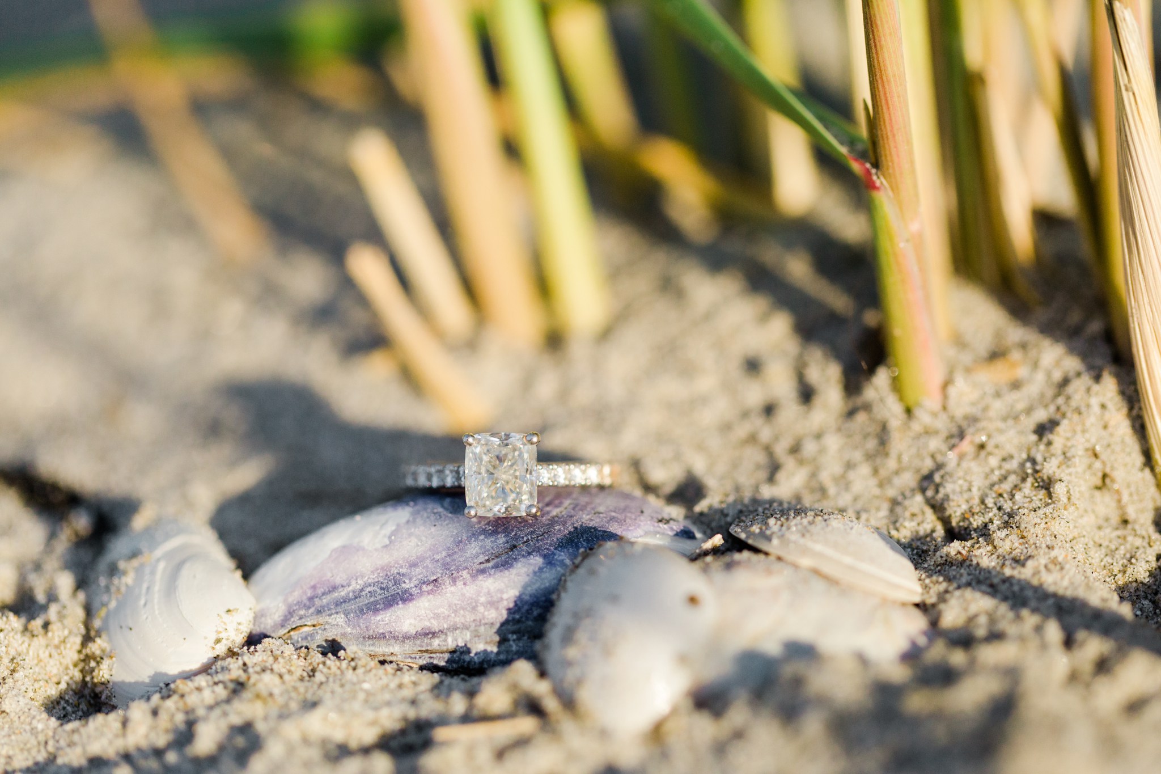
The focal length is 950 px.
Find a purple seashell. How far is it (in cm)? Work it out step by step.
Position in the image: (445, 576)
Edges: (257, 614), (692, 531)
Size in the image = sqrt((692 - 257)**2 + (614 - 531)**2) = 443 px
Actual size ~ 4.4 cm
Distance = focal length * actual size / size in the image = 950 * 4.4 / 443 = 9.4 cm
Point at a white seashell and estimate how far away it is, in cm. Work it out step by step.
Position in the image: (805, 614)
Edges: (716, 597), (928, 635)
Size in the image = sqrt((928 - 716)**2 + (635 - 597)**2) = 215 px
Actual size ~ 1.8 cm
Distance = focal length * actual size / size in the image = 950 * 1.8 / 215 = 8.0 cm
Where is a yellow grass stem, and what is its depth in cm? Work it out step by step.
Position in the image: (1003, 187)
Edges: (980, 73), (1026, 301)
Size in the image = sqrt((1026 - 980)**2 + (301 - 73)**2) = 233 px
Actual size ~ 2.6 cm
Distance = focal length * actual size / size in the image = 950 * 2.6 / 233 = 10.6 cm
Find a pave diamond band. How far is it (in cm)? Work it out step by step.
Position in the image: (542, 476)
Edges: (405, 478), (612, 473)
Size in the image = sqrt((612 - 405)**2 + (478 - 473)**2) = 207 px
Actual size ~ 2.2 cm
Distance = focal length * actual size / size in the image = 950 * 2.2 / 207 = 10.1 cm
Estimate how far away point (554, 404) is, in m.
0.12
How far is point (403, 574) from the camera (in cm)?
9.4
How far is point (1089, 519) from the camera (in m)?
0.09
